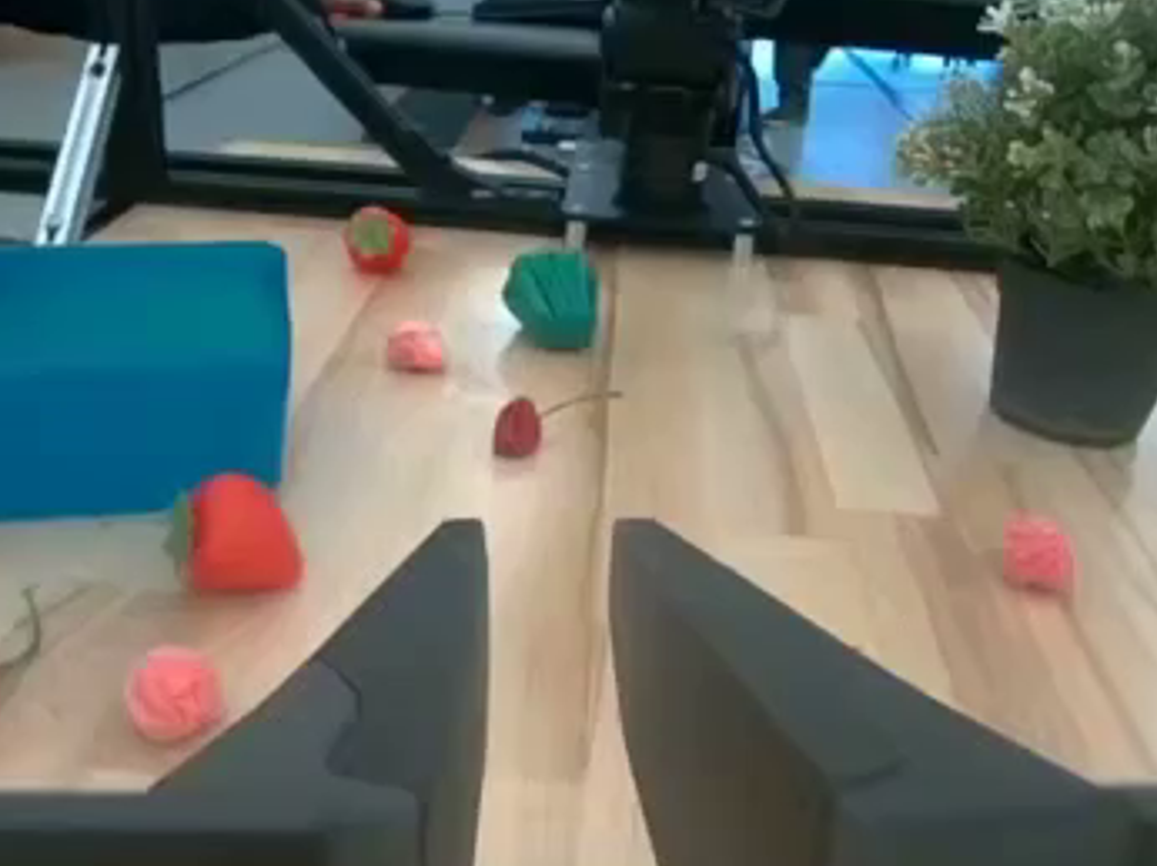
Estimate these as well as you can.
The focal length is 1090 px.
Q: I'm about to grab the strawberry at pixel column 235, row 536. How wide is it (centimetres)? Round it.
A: ~4 cm
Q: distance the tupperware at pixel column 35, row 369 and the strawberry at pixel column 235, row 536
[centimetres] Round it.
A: ~9 cm
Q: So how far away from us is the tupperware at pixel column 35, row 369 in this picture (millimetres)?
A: ~362 mm
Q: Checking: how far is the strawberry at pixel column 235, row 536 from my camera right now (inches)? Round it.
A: ~14 in
